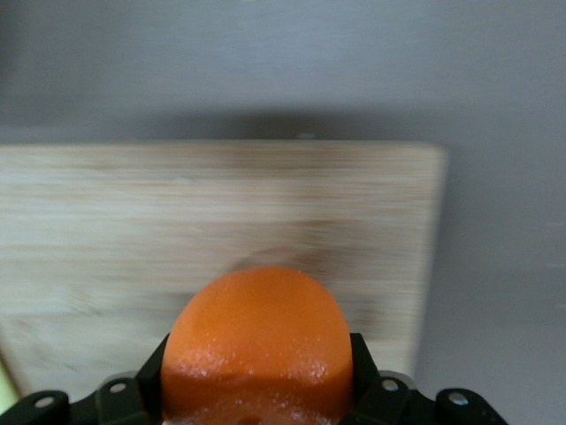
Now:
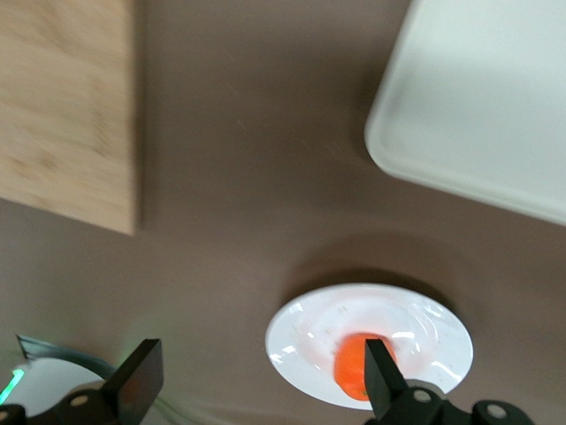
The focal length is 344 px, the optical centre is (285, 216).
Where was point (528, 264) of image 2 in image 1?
out of view
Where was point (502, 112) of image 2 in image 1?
out of view
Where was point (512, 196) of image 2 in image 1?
out of view
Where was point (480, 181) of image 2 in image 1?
out of view
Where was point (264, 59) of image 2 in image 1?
out of view
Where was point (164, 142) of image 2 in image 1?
[444, 357]
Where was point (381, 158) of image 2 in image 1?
out of view
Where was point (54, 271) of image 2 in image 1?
out of view
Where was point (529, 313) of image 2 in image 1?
out of view
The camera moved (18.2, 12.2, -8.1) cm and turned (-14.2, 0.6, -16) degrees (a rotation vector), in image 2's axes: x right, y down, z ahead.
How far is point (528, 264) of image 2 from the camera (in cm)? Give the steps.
In image 1: out of view, so can't triangulate
Estimated depth ~ 32.4 cm
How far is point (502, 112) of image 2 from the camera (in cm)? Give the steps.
In image 1: out of view, so can't triangulate
Estimated depth ~ 25.2 cm
